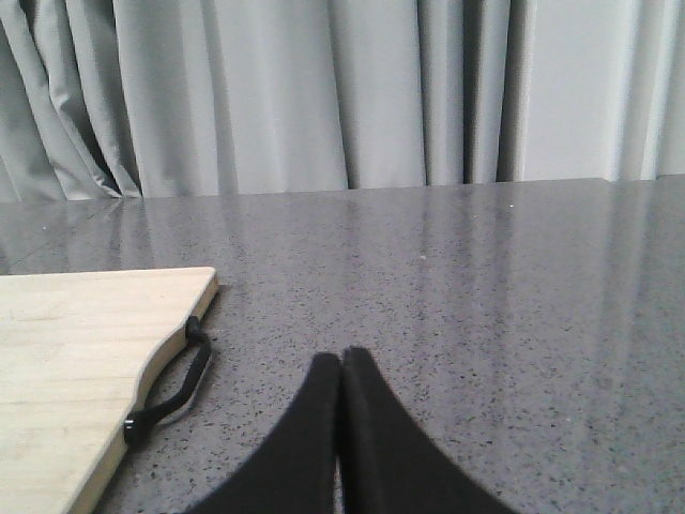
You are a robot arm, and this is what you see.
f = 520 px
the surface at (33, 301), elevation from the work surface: 2 cm
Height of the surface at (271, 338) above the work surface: 0 cm
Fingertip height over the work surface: 11 cm
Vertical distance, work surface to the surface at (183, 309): 2 cm
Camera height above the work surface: 18 cm
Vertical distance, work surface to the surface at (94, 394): 2 cm
